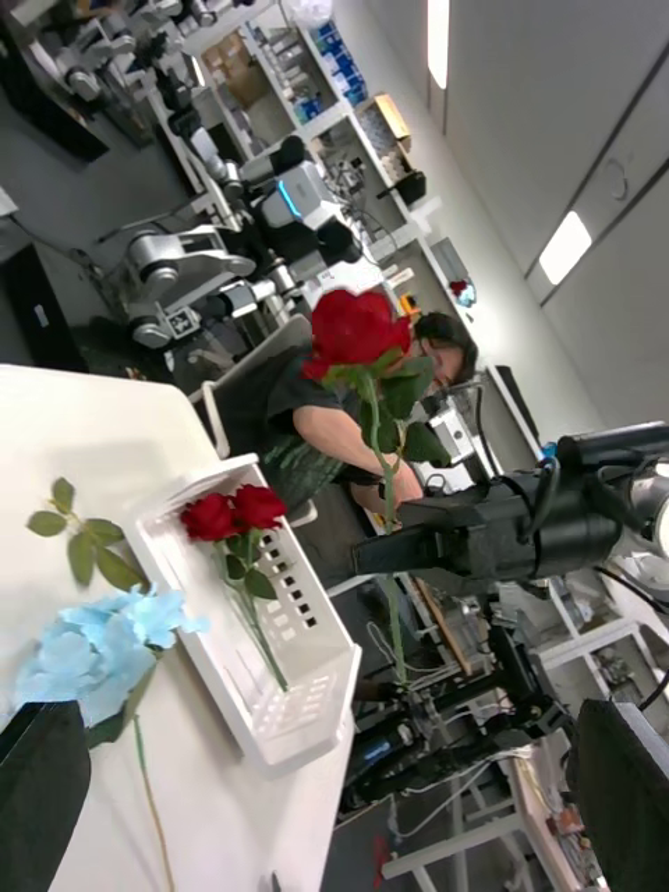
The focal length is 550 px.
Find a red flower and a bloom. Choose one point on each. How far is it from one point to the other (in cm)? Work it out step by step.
Red flower: pixel (250, 506), depth: about 78.5 cm
Bloom: pixel (215, 516), depth: about 76.5 cm
Offset in the image plane: about 4.7 cm
Depth offset = 78.5 - 76.5 = 2.0 cm
Total distance = sqrt(offset in the image plane^2 + depth offset^2) = sqrt(4.7^2 + 2.0^2) = 5.1 cm
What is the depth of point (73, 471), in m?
0.634
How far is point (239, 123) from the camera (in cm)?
585.4
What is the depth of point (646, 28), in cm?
264.6
